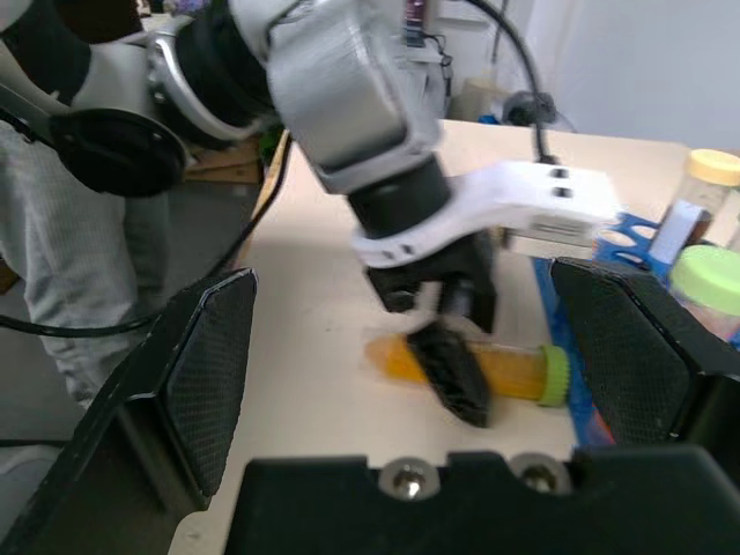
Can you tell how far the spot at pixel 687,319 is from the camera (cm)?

7

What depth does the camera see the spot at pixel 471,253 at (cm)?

20

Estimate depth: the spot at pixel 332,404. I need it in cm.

25

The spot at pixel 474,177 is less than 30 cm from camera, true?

yes

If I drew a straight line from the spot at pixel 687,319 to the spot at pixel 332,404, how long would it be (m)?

0.20

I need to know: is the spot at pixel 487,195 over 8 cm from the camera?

yes

